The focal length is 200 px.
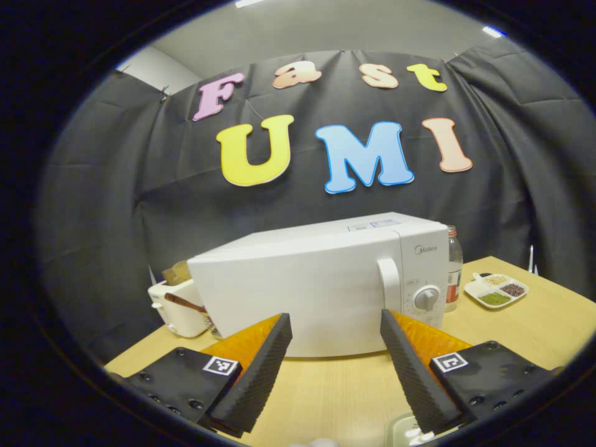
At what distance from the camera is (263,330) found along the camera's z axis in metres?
0.116

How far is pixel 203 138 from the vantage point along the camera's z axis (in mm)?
797

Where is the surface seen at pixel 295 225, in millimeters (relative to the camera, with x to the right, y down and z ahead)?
(-11, 9, 749)

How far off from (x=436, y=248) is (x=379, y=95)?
89.2 centimetres

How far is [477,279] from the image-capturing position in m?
0.387

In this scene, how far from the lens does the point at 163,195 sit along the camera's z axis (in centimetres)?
78.9

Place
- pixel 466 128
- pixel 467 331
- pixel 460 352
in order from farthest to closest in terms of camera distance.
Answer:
pixel 466 128 > pixel 467 331 > pixel 460 352

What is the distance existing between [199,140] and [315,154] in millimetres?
570

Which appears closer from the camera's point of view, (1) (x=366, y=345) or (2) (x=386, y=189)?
(1) (x=366, y=345)

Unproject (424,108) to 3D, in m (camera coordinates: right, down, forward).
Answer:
(0.576, -0.647, 0.656)

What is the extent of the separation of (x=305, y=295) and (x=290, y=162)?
61.5 cm

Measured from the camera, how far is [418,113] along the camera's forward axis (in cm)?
66.4

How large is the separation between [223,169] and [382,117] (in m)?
0.727

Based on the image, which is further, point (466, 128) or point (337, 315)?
point (466, 128)

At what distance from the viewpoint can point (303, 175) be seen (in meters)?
0.742

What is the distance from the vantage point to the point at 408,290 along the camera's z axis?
0.241m

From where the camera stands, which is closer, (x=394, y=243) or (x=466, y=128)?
(x=394, y=243)

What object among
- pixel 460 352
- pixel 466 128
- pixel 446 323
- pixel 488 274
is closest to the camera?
pixel 460 352

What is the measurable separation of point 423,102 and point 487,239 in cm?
82.4

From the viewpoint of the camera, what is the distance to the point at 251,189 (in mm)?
757

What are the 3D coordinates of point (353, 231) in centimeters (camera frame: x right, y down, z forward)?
(8.9, 1.5, 31.0)

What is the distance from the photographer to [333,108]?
0.731m

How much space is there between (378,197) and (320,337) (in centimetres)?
60.3
